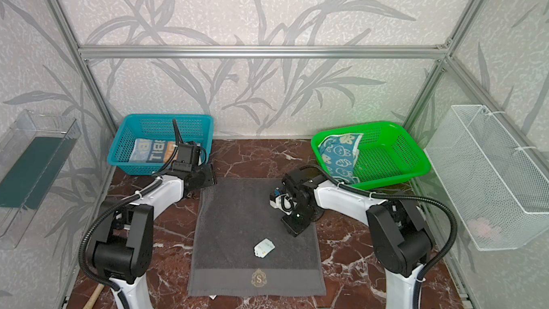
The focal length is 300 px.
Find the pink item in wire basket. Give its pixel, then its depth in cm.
(481, 227), 73.8 cm
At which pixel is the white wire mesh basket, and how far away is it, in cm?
(501, 195), 64.5 cm
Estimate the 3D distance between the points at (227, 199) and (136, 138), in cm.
47.8
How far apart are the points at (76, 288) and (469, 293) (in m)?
1.160
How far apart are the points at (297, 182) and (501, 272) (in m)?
0.597
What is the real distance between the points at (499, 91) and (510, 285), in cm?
51.3
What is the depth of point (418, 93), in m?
1.117
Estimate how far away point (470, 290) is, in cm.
89.8
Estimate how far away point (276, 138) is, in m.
1.244
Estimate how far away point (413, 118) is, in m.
1.170
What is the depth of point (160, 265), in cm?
90.0
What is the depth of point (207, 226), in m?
0.963
